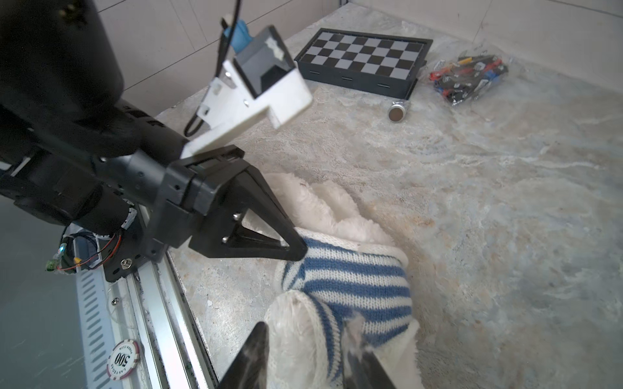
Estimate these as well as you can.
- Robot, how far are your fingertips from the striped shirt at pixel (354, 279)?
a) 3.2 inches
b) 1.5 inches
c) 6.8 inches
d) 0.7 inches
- a) 3.2 inches
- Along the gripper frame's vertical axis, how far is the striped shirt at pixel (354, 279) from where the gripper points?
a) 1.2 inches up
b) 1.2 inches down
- b) 1.2 inches down
